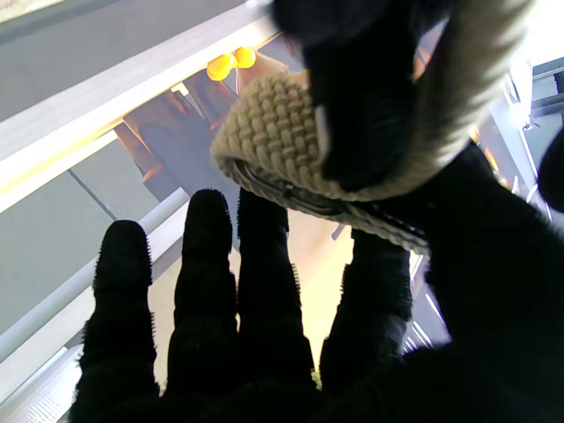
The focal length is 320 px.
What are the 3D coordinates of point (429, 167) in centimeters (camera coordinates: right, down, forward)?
(3.1, -0.9, 7.1)

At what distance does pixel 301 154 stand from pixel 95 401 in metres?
0.090

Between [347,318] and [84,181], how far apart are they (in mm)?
317

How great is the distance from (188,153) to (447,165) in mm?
363

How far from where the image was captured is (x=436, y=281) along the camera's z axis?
0.068 meters

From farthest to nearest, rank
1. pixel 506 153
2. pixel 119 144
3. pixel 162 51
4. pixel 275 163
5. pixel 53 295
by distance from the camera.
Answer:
pixel 506 153 > pixel 162 51 > pixel 119 144 > pixel 53 295 > pixel 275 163

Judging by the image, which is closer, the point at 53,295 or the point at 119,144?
the point at 53,295

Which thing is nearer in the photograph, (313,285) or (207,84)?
(207,84)

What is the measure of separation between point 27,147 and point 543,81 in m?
5.265

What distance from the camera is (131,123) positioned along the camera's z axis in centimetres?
36.0

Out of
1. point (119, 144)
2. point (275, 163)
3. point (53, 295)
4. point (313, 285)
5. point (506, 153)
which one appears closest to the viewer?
point (275, 163)

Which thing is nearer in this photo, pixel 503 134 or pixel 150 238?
pixel 150 238

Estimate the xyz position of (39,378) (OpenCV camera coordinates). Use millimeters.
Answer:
(-224, 154, 277)

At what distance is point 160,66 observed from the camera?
1.279ft

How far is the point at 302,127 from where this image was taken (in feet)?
0.283

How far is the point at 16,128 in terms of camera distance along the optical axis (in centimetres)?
29.3

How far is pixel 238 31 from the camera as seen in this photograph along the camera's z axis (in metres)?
0.469

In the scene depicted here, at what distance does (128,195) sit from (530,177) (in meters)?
1.220

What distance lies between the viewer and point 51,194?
0.996ft

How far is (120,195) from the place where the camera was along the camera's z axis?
34.1 centimetres

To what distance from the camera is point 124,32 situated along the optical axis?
1.216 feet

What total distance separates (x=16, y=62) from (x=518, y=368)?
430 mm

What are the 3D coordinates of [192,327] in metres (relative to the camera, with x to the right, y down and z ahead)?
(-0.030, 0.038, 0.103)
